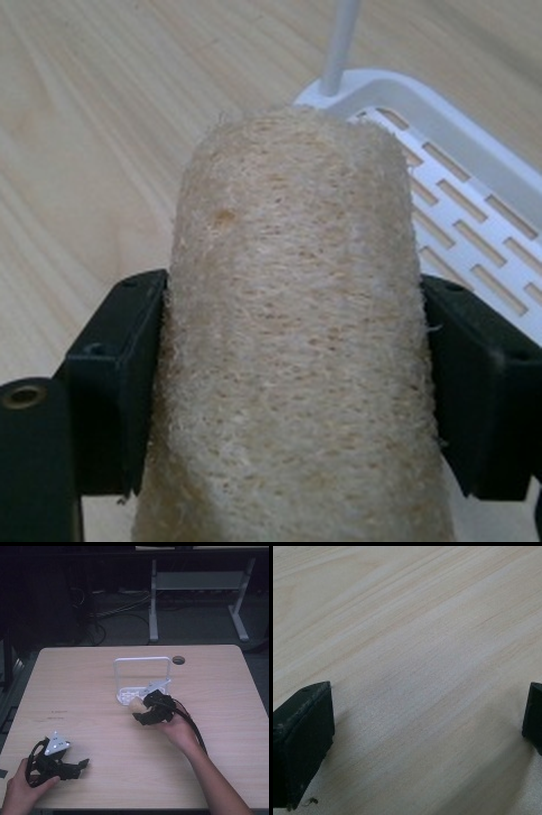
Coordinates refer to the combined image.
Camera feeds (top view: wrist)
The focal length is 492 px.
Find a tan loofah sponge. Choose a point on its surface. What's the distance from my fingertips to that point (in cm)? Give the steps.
Where the fingertips would meet: pixel (274, 308), depth: about 11.2 cm
Tan loofah sponge: pixel (297, 328), depth: about 7.3 cm
Forward = object depth - fingertip depth = 7.3 - 11.2 = -3.9 cm
Right of the fingertips: about 0.0 cm
Down from the fingertips: about 0.0 cm
Total distance = sqrt(forward^2 + right^2 + down^2) = sqrt((-3.9)^2 + 0.0^2 + 0.0^2) = 3.9 cm
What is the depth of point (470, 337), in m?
0.074
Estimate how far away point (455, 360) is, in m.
0.077
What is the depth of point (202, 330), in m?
0.078
